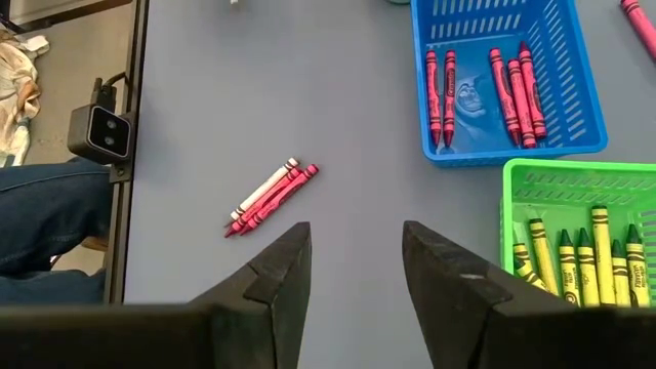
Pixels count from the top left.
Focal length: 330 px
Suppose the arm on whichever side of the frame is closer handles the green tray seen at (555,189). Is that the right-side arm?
yes
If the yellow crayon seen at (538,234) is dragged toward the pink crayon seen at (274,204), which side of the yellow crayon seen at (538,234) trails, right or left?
right
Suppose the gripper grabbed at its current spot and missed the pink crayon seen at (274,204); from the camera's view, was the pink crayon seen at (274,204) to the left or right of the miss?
left
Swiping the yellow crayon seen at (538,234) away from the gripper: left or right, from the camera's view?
right
